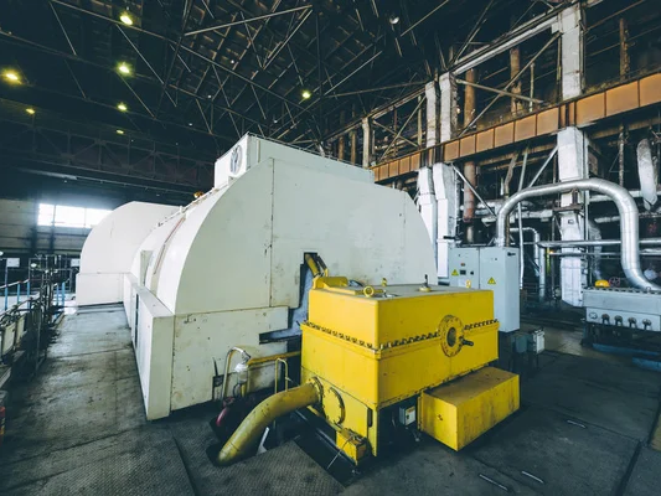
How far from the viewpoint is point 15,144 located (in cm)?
1051

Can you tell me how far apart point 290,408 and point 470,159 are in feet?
32.1

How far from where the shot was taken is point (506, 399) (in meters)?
2.76

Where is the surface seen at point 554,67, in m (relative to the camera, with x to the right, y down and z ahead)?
(7.86, -6.32, 9.96)

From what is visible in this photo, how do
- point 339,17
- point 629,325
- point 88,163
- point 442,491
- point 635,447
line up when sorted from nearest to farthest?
point 442,491 < point 635,447 < point 629,325 < point 339,17 < point 88,163

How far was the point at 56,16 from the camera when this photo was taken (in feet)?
24.1

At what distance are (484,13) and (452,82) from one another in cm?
189

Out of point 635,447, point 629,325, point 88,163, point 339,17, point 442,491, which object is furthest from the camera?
point 88,163

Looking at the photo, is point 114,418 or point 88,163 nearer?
point 114,418

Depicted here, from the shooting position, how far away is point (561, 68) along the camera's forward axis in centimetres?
787

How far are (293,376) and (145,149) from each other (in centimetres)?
1369

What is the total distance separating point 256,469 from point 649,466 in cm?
296

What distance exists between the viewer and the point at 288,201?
3.31 m

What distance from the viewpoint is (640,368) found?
412 centimetres

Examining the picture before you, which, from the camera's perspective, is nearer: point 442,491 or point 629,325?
point 442,491

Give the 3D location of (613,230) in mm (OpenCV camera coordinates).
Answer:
(9807, -621, 9862)

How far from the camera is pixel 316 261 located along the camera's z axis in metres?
3.50

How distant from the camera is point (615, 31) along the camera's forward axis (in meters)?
8.19

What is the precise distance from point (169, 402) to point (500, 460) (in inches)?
113

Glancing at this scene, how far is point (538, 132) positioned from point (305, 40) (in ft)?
25.4

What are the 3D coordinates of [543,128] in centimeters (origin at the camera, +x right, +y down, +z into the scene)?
(583, -327, 777)

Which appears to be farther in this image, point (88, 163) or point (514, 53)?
point (88, 163)

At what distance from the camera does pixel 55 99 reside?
36.6 feet
